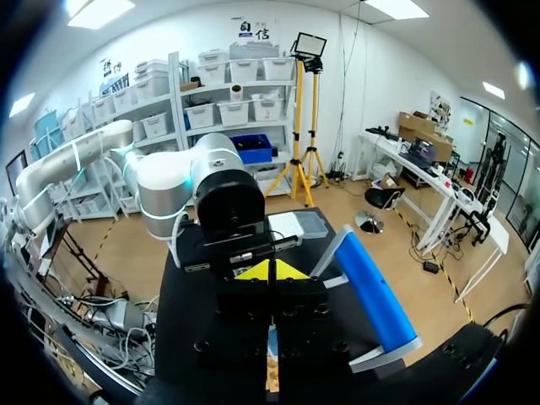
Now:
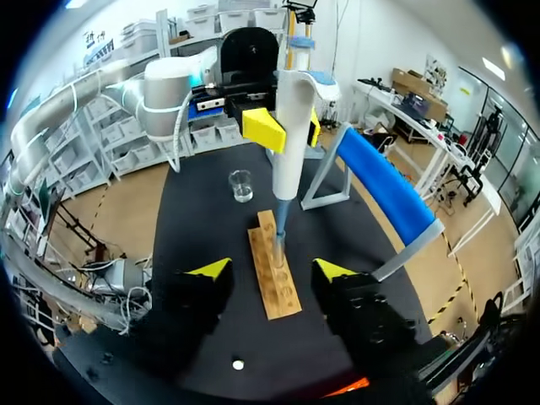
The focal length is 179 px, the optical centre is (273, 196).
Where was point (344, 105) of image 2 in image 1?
[353, 154]
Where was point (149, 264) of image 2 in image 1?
[151, 308]
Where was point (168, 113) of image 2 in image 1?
[163, 220]
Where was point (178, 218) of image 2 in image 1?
[181, 290]
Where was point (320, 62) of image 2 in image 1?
[328, 114]
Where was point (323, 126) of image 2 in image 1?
[331, 179]
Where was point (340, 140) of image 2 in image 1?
[339, 244]
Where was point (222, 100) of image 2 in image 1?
[207, 261]
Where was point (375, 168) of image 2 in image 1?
[369, 281]
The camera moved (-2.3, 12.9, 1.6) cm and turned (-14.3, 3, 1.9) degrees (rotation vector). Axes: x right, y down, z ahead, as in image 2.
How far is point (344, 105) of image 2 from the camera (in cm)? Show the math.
In image 1: (353, 154)
Lens distortion: too large to triangulate
Estimated depth ≈ 243.0 cm
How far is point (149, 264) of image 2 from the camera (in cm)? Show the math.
In image 1: (151, 308)
Lens distortion: too large to triangulate
Estimated depth ≈ 110.0 cm
